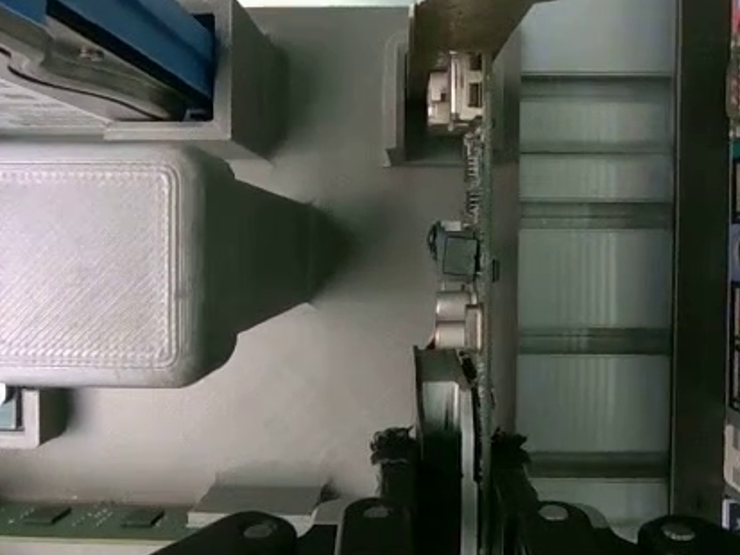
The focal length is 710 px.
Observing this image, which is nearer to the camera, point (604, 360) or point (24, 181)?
point (24, 181)

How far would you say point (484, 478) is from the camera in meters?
0.136

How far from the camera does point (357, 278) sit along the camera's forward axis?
0.219 m

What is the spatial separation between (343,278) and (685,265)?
3.99 inches

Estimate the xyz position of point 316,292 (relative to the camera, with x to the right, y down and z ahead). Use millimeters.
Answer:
(-16, 5, 220)

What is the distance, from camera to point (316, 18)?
0.216 metres

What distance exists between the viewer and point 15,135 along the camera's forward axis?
0.222 metres

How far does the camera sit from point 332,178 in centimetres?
21.8

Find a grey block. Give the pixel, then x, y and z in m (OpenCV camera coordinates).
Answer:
[94,264], at (-0.031, -0.002, 0.081)

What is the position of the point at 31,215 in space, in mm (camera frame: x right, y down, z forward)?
(-39, -7, 82)

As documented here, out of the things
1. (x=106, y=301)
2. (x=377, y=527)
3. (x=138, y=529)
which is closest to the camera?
(x=106, y=301)

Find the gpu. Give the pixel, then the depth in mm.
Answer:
(473, 264), 150 mm

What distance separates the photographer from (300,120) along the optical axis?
21.8 cm

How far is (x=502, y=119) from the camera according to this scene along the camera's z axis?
0.210 m

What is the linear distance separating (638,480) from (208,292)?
18.1 cm

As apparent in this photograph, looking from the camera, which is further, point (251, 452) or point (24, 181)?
point (251, 452)

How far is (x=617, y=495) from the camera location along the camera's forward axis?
0.221m

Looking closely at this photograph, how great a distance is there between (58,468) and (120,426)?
25 mm

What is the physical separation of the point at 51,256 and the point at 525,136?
0.167m
